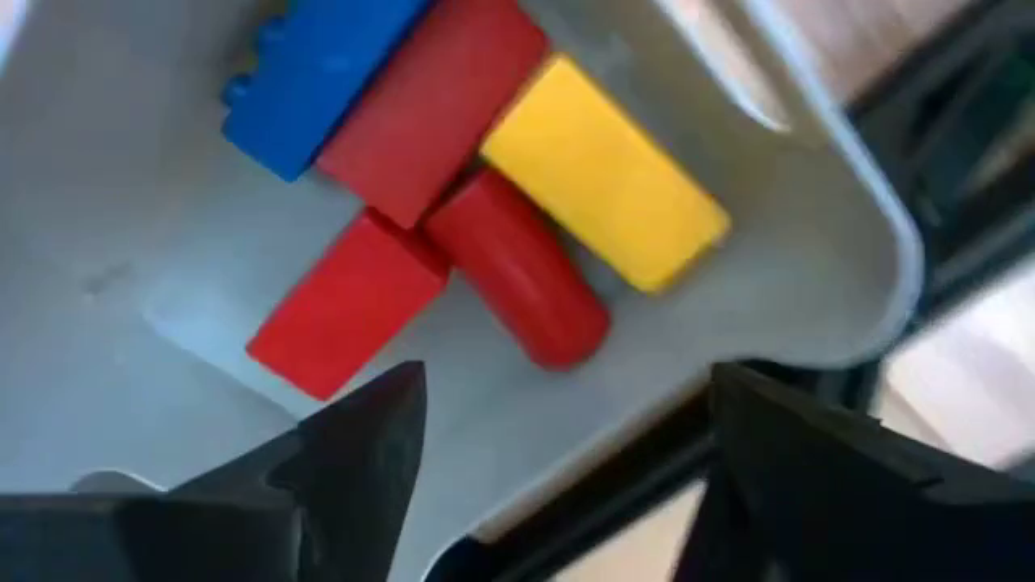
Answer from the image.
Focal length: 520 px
**Question:** Tracing a straight line with your finger from the yellow block at (x=566, y=144) toward the blue block at (x=329, y=46), do you move left or right?
[A] left
[B] right
**Answer:** [A] left

**Question:** Would denying that the blue block at (x=329, y=46) is to the left of the yellow block at (x=566, y=144) be a mistake?
[A] no
[B] yes
**Answer:** [B] yes

**Question:** Taking the top-left corner as the origin, which would have the maximum y pixel coordinate, the blue block at (x=329, y=46) or the yellow block at (x=566, y=144)?
[A] the yellow block
[B] the blue block
**Answer:** [A] the yellow block

